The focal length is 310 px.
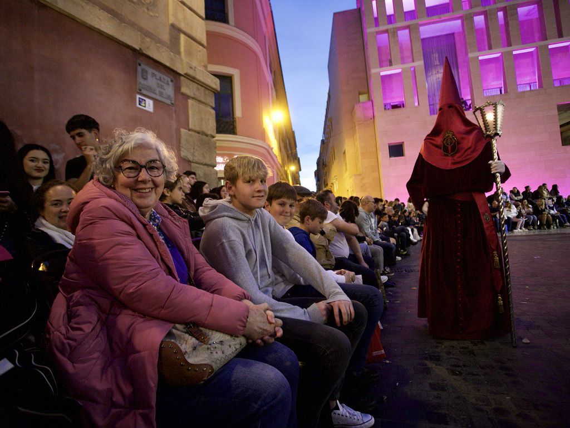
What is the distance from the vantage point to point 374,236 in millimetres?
6777

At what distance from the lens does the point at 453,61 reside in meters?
22.8

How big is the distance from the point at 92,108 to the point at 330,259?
11.1 ft

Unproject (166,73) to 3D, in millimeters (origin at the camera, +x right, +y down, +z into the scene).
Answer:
(-1867, -2209, 4918)

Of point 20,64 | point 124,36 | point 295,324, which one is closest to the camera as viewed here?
point 295,324

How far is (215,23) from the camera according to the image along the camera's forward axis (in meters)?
11.6

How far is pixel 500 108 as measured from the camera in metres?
3.12

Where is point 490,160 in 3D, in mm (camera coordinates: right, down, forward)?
(2129, -558, 3234)

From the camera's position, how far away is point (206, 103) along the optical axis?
18.7 ft

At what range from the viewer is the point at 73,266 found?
133cm

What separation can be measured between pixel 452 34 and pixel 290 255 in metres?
27.4

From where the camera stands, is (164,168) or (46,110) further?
(46,110)

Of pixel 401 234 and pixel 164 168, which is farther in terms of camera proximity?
pixel 401 234

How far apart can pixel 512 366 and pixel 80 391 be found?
2.99m

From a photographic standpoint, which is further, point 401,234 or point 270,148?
point 270,148

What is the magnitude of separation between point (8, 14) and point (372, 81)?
73.2 ft

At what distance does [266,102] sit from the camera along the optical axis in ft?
50.6

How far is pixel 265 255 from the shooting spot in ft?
7.09

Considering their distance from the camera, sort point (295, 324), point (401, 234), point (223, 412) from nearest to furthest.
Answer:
1. point (223, 412)
2. point (295, 324)
3. point (401, 234)

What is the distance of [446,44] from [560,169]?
11581 mm

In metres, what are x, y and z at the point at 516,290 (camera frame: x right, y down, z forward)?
(3.43, 1.13, 4.61)

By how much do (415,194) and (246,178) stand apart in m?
2.35

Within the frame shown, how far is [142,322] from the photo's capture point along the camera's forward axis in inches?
47.9
